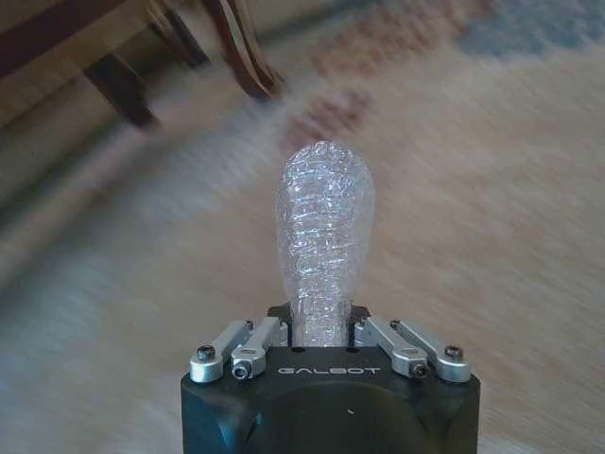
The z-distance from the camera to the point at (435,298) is 41.7 centimeters.
